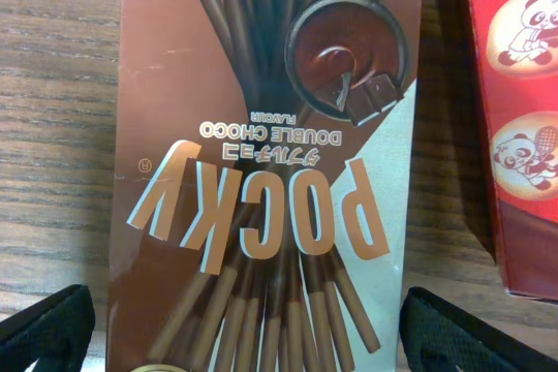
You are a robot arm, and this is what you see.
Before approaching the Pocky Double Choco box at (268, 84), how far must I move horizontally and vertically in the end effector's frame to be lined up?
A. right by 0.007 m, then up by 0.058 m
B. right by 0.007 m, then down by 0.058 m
A. right by 0.007 m, then up by 0.058 m
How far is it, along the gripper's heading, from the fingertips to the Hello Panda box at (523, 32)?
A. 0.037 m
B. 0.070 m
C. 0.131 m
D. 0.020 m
D. 0.020 m
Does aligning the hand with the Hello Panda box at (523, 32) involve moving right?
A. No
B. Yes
B. Yes
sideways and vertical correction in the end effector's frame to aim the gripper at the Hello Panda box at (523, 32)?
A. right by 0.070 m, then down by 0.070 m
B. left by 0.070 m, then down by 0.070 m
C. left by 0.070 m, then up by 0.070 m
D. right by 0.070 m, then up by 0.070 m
D. right by 0.070 m, then up by 0.070 m
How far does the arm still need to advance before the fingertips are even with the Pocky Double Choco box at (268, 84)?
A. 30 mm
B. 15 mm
B. 15 mm
